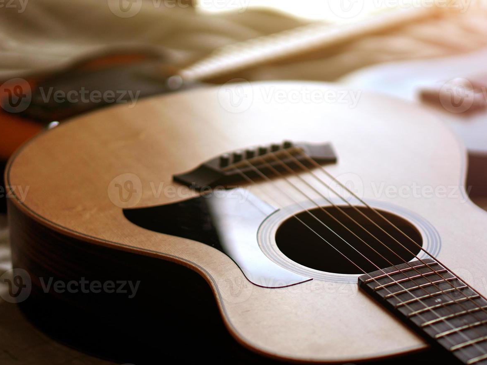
The object referred to as the guitar bridge is roughly 14.5 centimeters long.
The picture puts the guitar pickguard near (x=221, y=229) at a depth of 71.9 centimeters.
Going straight from the guitar bridge near (x=257, y=164) to the guitar body near (x=251, y=249) covers 15.3 centimeters.
